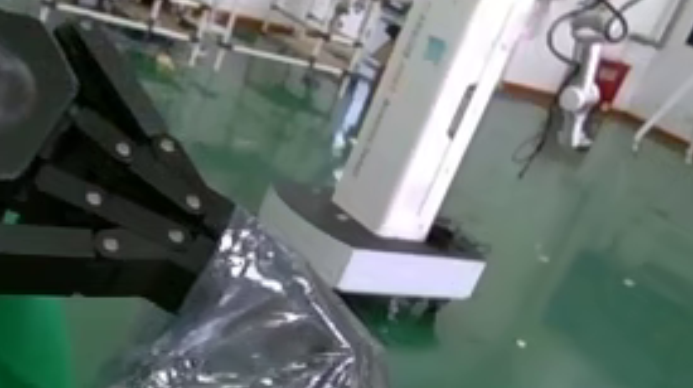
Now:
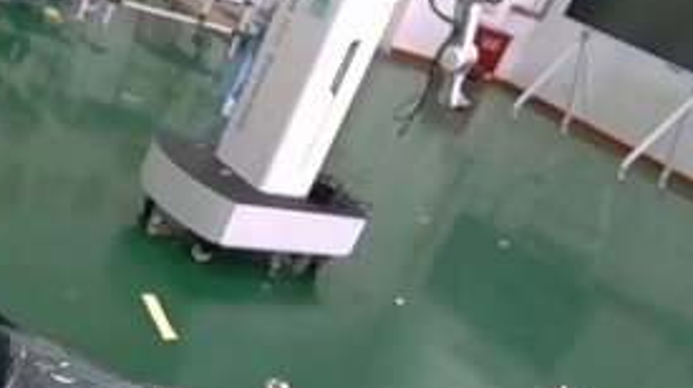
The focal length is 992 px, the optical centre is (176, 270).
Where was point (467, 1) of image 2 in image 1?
[587, 41]
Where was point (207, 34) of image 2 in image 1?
[317, 75]
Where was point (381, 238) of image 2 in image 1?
[500, 279]
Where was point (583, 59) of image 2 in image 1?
out of view
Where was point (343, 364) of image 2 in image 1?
out of view
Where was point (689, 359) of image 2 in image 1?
out of view
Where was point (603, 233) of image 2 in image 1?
out of view
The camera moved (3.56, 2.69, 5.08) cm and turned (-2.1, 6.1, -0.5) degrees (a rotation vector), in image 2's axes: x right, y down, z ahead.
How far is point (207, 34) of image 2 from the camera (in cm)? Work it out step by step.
Match in image 1: (317, 75)
Lens distortion: small
With the camera's turn undone = (317, 75) rotated by (2.1, -6.1, 0.5) degrees = (213, 40)
Parallax in x = 213 - 207 = 6 px, too small to triangulate
Depth ≈ 646.6 cm
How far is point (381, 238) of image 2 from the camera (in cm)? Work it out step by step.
Match in image 1: (500, 279)
Lens distortion: small
With the camera's turn undone = (500, 279) rotated by (2.1, -6.1, 0.5) degrees = (387, 245)
Parallax in y = 245 - 238 = 7 px, too small to triangulate
Depth ≈ 414.7 cm
